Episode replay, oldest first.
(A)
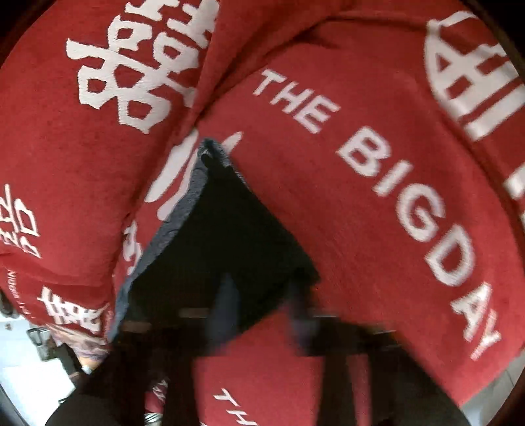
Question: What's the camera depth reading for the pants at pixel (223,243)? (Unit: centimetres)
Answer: 17.0 cm

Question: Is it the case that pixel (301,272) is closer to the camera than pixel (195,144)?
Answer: yep

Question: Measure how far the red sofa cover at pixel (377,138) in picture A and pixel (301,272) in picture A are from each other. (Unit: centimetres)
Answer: 10.9 cm

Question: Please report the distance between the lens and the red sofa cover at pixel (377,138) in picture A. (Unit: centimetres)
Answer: 11.3 cm

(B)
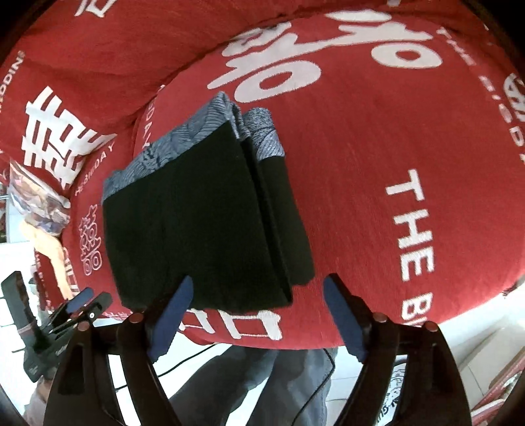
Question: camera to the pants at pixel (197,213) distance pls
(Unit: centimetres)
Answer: 16.6 cm

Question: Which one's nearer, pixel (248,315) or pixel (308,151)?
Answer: pixel (308,151)

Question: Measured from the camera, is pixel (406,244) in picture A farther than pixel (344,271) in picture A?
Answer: nope

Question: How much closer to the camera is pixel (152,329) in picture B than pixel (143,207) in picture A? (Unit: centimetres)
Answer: 21.9 cm

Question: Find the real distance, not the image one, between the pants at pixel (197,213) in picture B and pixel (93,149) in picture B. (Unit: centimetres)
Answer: 51.9 cm

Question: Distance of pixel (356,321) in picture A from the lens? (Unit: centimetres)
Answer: 11.1 cm

